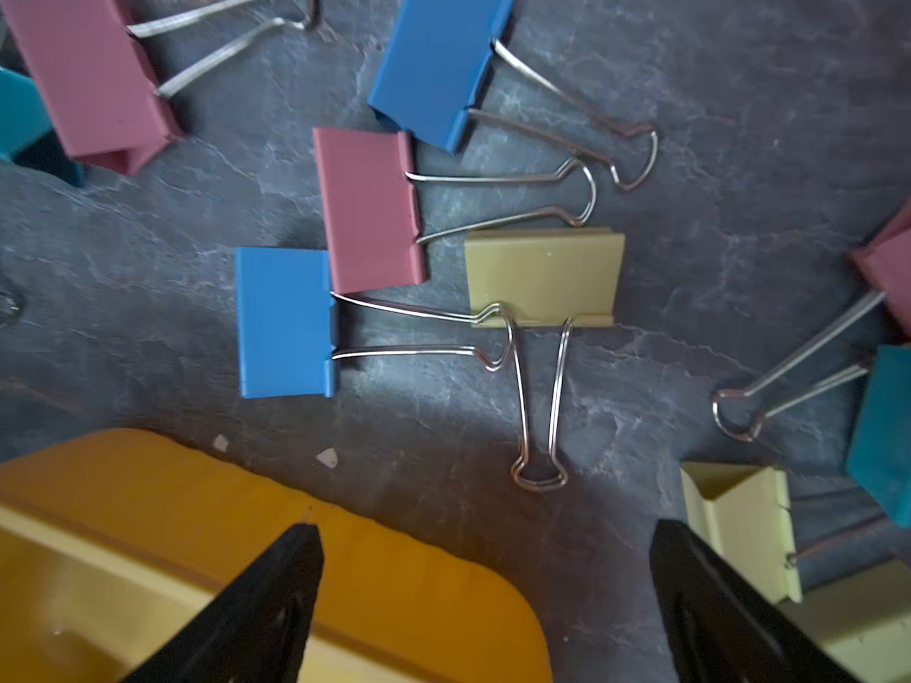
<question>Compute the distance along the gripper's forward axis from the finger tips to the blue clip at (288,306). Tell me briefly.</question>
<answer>The blue clip at (288,306): 0.072 m.</answer>
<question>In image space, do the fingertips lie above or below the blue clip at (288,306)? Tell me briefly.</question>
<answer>The fingertips appear below the blue clip at (288,306) in the camera image.</answer>
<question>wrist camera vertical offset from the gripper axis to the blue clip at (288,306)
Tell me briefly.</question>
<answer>Around 0.027 m up, I think.</answer>
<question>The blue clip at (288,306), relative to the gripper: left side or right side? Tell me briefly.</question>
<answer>Left!</answer>
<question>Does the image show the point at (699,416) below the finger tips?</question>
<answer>No.</answer>
